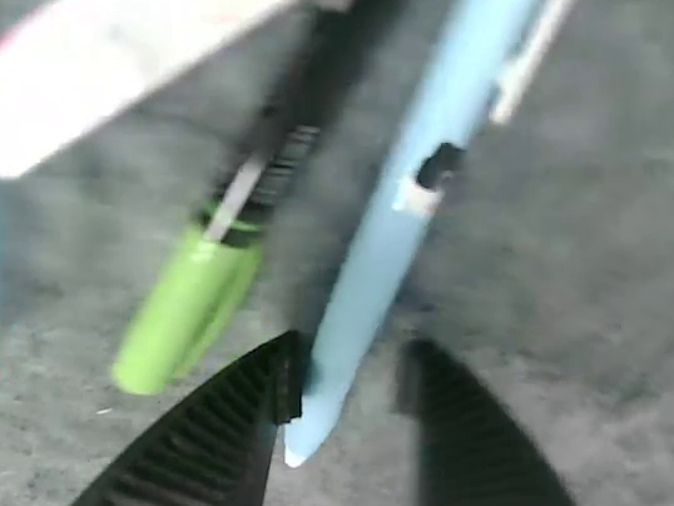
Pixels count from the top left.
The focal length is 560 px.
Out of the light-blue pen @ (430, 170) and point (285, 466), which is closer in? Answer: The light-blue pen @ (430, 170).
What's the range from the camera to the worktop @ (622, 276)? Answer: ~107 mm.
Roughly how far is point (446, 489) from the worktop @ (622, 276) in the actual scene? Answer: ~54 mm.
